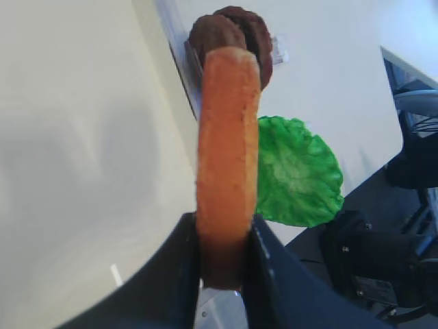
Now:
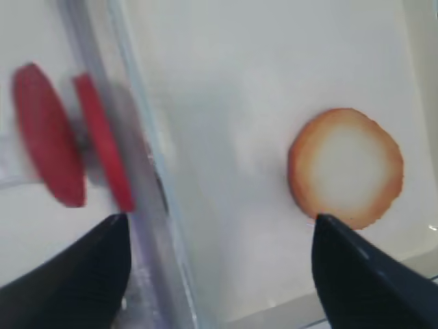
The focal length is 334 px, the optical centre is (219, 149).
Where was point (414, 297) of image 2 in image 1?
on the gripper
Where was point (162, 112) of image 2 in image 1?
out of view
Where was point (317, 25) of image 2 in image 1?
[66, 46]
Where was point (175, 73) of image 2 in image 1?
out of view
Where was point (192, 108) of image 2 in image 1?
out of view
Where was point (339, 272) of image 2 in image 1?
on the gripper
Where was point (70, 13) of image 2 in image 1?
out of view
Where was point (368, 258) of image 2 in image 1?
on the gripper
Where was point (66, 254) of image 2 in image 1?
on the gripper
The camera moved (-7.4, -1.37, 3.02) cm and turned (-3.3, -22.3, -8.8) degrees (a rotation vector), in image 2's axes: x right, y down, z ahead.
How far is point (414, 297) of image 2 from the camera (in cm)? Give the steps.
Same point in image 1: it moves with the camera, so can't triangulate
Depth: about 6.8 cm
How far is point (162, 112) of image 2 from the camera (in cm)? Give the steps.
Same point in image 1: out of view, so can't triangulate
Depth: about 24.3 cm
